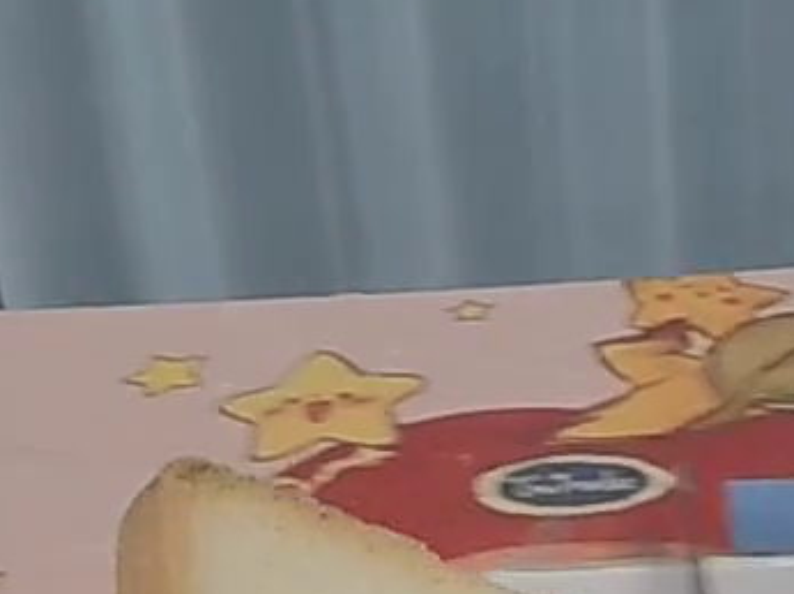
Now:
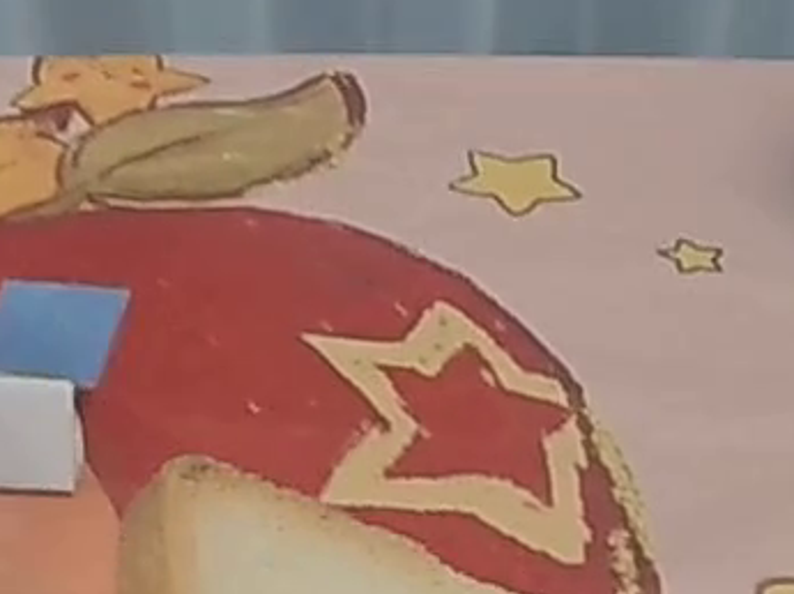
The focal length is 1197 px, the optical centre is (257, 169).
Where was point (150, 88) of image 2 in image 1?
[741, 303]
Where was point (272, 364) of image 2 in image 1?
out of view
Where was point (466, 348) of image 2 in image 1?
out of view
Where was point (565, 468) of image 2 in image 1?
out of view
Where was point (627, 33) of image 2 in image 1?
out of view
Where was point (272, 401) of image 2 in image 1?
out of view
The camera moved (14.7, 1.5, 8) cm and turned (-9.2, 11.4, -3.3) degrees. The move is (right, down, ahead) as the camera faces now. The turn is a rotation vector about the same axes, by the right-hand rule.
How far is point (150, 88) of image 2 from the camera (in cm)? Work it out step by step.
Same point in image 1: (741, 303)
Lens distortion: too large to triangulate
Depth by eye ≈ 45.3 cm
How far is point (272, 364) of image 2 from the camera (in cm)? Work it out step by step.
Same point in image 1: out of view, so can't triangulate
Depth by eye ≈ 30.9 cm
